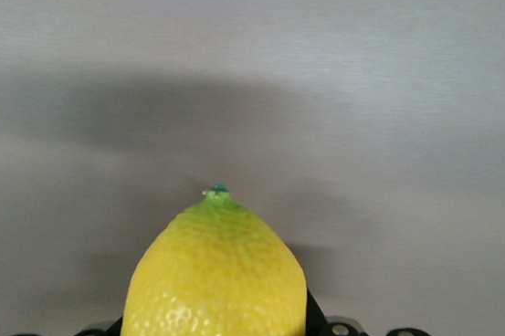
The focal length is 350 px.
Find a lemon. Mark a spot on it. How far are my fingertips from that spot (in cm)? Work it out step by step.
Where the fingertips would meet: at (230, 293), depth ~ 16.4 cm
Lemon: at (215, 309), depth ~ 9.2 cm
Forward = object depth - fingertip depth = 9.2 - 16.4 = -7.2 cm
Right of the fingertips ~ 0.1 cm
Down from the fingertips ~ -2.2 cm
Straight-line distance = sqrt(forward**2 + right**2 + down**2) = sqrt((-7.2)**2 + 0.1**2 + (-2.2)**2) = 7.5 cm
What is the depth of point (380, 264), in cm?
17.8
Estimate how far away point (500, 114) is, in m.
0.161
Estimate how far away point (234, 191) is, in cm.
17.3
